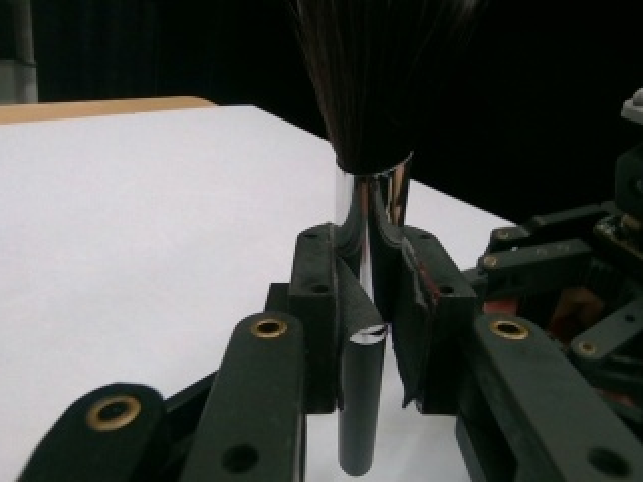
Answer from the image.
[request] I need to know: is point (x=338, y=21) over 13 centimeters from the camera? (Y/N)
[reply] N
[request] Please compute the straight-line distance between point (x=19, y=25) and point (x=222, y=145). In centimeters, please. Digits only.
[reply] 142.4
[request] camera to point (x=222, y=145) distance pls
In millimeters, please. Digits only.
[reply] 451
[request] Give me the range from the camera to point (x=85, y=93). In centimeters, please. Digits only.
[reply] 195.6
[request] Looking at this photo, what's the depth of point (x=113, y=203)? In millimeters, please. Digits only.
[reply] 304
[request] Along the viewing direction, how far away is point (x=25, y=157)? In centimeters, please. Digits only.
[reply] 32.6
